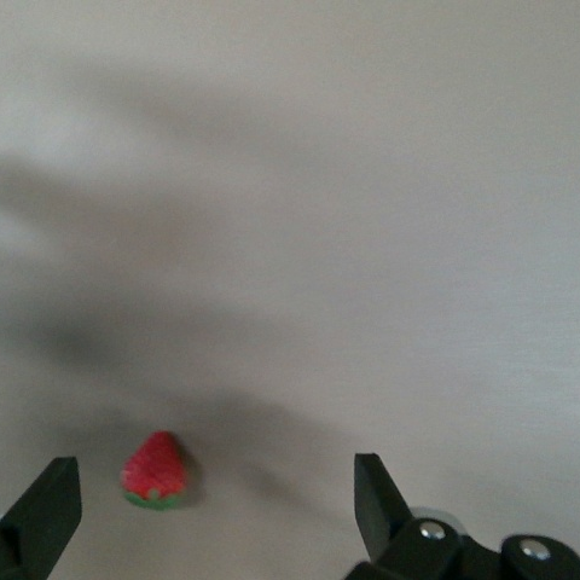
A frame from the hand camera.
Q1. how far left right up down to get on the small red strawberry at (152, 474)
Answer in cm. Return JSON. Positive means right and up.
A1. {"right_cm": -3.6, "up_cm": -3.8}

Q2. What is the remaining forward travel for the fingers to reach the small red strawberry at (152, 474)? Answer in cm. Return JSON.
A2. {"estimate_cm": 6.4}

